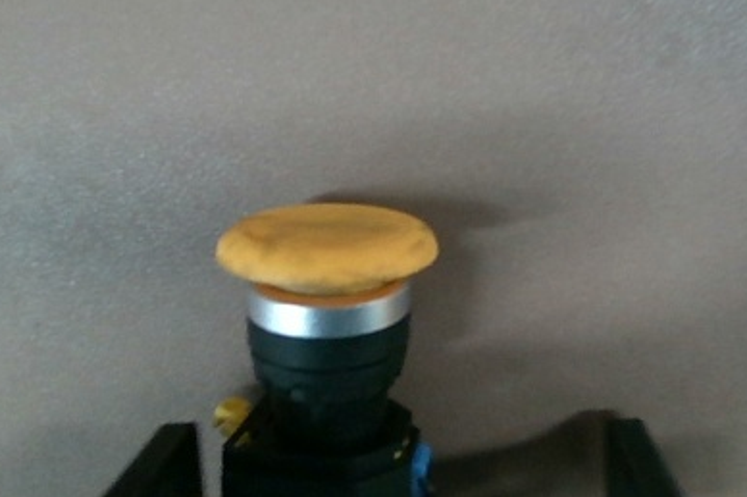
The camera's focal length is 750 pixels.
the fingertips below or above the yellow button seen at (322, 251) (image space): Below.
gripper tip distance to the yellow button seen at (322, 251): 60 mm.
